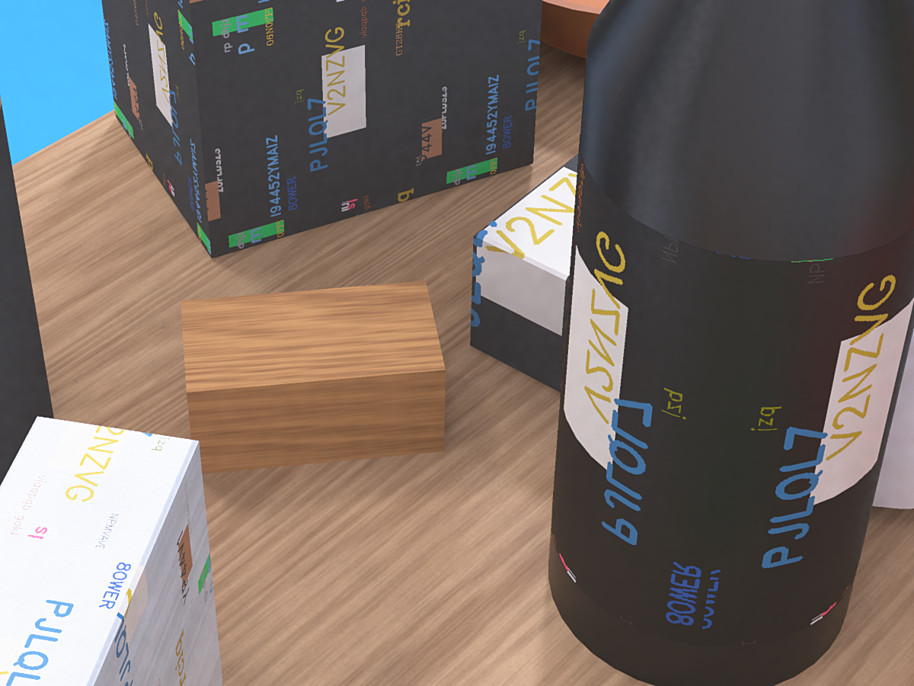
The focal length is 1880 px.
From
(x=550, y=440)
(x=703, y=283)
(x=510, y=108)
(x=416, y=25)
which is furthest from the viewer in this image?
(x=510, y=108)

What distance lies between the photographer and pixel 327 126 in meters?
0.470

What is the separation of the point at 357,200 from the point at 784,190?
0.690 feet

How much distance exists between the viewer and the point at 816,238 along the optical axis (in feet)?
0.988

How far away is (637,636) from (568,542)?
0.075 feet

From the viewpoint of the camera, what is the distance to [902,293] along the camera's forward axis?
1.052 ft

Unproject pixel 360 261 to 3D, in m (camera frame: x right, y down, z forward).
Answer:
(-0.025, -0.021, 0.479)

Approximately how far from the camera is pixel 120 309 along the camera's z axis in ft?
1.520

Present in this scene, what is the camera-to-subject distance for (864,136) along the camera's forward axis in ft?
0.958

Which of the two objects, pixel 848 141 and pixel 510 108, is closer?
pixel 848 141

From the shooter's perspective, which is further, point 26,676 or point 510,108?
point 510,108

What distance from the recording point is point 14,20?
2123mm

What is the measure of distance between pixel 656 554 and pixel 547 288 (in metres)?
0.090

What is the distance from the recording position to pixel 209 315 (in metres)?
0.423

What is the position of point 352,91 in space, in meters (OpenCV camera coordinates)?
(-0.026, -0.062, 0.467)

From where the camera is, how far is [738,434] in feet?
1.080

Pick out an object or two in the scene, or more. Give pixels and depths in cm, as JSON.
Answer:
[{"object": "block", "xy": [313, 376], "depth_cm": 40.9}]

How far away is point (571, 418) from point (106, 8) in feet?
0.687
